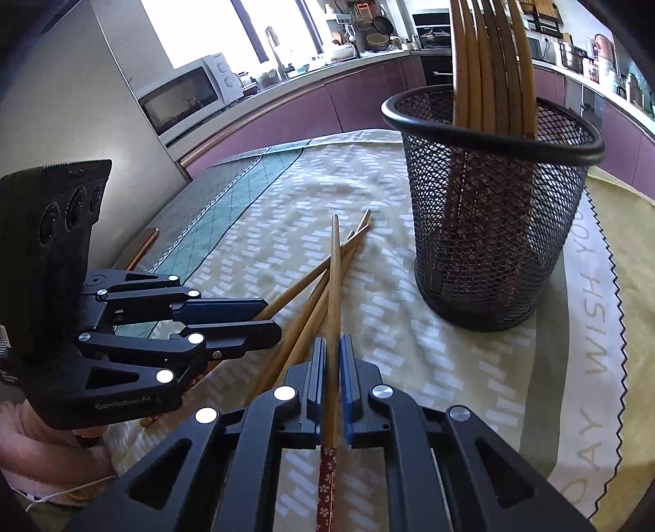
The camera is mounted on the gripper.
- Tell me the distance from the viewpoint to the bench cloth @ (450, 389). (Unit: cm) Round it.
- around 9 centimetres
